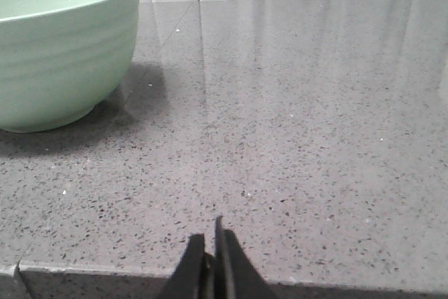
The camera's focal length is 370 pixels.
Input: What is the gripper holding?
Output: Nothing
Input: would 2in of forward travel leave the gripper short of the bowl seen at (45,64)
Output: yes
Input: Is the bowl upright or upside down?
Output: The bowl is upright.
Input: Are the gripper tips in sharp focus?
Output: No, they're blurry
Input: Before grasping the bowl seen at (45,64), what lateral and vertical alignment move is needed? Measure in inches.
Output: About 4.1in left and 1.8in up.
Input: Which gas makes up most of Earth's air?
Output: Nitrogen
